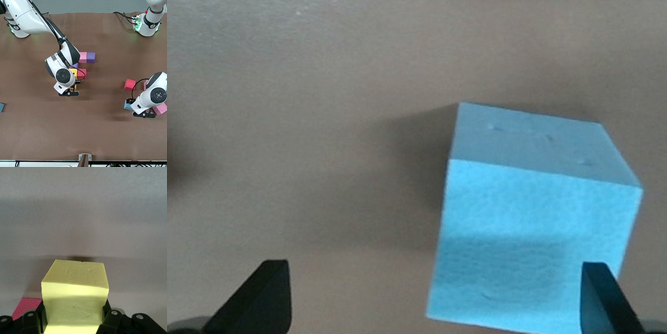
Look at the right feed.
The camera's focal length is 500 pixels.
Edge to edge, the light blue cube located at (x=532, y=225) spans 0.059 meters.
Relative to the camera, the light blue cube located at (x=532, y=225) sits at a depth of 0.153 meters.
